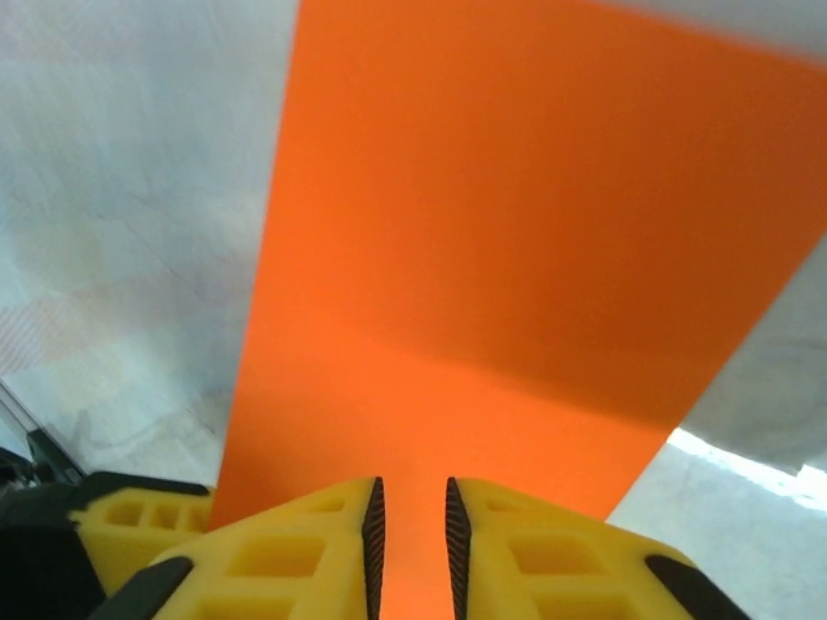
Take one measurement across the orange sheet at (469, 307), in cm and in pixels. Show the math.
Physical span ≈ 10.8 cm
Endpoints: (259, 272), (729, 352)
Apparent span = √((729 - 259)² + (352 - 272)²) = 477 px
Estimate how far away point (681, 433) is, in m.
0.100
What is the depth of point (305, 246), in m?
0.131
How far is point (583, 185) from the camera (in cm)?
9.7
